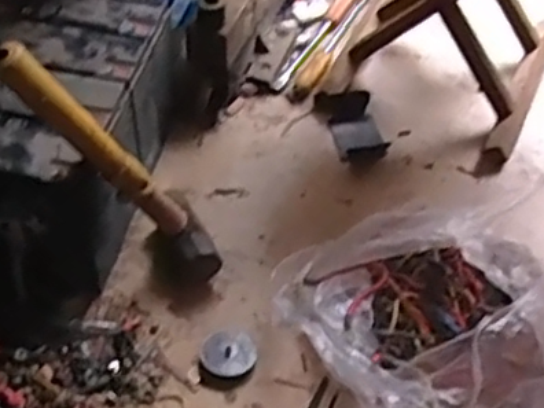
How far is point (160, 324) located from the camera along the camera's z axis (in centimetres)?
84.4

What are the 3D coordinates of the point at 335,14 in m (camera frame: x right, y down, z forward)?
(0.095, -0.281, 1.222)

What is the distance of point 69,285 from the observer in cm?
84.7

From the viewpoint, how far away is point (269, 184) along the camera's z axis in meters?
1.005

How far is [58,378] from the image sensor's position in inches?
30.95

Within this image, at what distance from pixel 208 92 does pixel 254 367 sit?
388mm

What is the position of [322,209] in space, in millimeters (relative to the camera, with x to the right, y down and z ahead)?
(61, 7, 983)

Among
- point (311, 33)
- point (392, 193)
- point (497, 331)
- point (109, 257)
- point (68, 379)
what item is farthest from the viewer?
point (311, 33)

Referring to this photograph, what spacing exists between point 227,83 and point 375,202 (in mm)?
253

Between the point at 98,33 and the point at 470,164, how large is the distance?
1.553 ft

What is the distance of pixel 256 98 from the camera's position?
43.14 inches

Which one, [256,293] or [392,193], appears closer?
[256,293]

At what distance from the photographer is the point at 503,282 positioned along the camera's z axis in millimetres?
815

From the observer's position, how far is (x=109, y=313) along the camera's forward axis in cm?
86.1

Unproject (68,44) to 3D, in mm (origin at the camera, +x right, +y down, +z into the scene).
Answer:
(-223, -174, 896)

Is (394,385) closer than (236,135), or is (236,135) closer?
(394,385)

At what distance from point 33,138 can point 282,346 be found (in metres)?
0.325

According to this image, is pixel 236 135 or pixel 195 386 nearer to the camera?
pixel 195 386

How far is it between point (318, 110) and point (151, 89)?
242 mm

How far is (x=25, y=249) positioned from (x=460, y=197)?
0.517 metres

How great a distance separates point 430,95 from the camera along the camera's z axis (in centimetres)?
112.9

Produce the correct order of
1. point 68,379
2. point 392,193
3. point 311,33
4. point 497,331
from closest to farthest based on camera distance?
point 497,331, point 68,379, point 392,193, point 311,33

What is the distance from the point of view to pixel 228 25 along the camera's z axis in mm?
999
